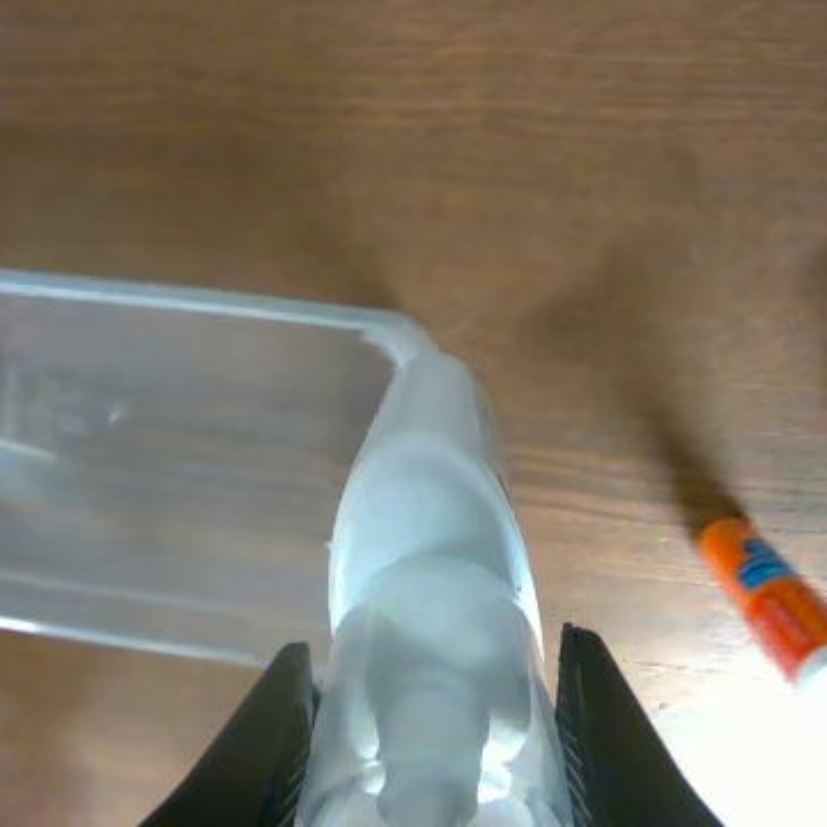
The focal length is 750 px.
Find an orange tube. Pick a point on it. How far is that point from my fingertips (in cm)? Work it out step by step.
Where the fingertips would meet: at (393, 685), depth ≈ 9.5 cm
Orange tube: at (798, 623), depth ≈ 24.2 cm
Ahead = object depth − fingertip depth = 24.2 − 9.5 = 14.7 cm
Right of the fingertips ≈ 13.2 cm
Down from the fingertips ≈ 3.5 cm
Straight-line distance = √(ahead² + right² + down²) = √(14.7² + 13.2² + 3.5²) = 20.1 cm
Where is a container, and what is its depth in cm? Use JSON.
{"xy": [31, 451], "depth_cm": 37.9}
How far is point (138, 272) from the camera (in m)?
0.355
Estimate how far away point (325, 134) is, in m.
0.332
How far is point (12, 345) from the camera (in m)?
0.369
